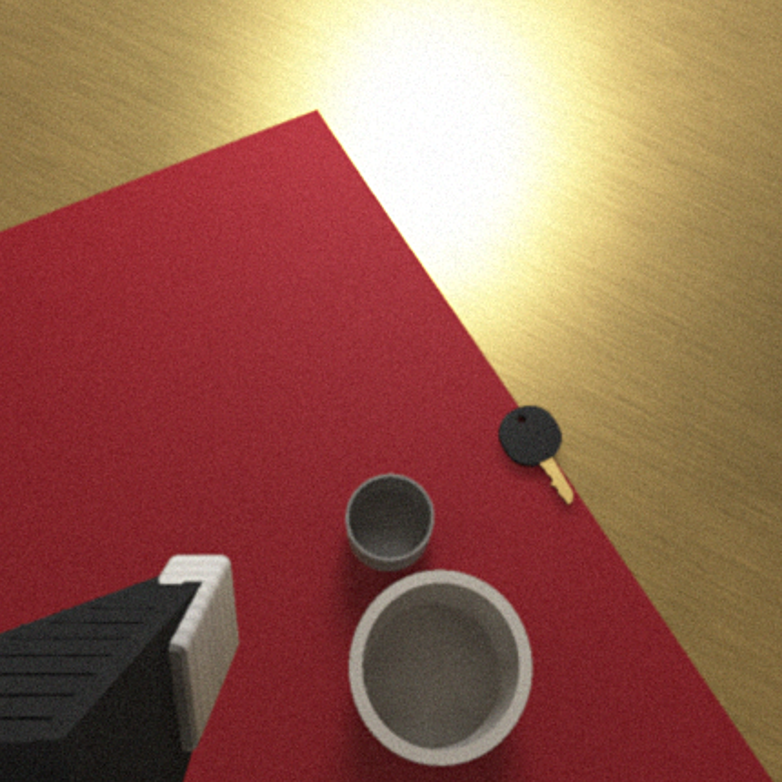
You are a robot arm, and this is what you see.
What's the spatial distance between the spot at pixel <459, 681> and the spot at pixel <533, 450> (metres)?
0.101
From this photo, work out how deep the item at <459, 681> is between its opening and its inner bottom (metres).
0.040
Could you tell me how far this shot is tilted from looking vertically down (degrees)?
23
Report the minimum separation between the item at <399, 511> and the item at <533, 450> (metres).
0.044
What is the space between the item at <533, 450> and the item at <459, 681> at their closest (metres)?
0.060
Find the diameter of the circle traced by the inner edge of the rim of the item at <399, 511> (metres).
0.033
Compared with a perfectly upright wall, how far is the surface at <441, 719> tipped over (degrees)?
90
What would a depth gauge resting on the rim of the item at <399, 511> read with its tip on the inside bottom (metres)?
0.019
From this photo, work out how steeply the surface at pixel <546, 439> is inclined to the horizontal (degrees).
0
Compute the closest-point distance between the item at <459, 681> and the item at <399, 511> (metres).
0.012
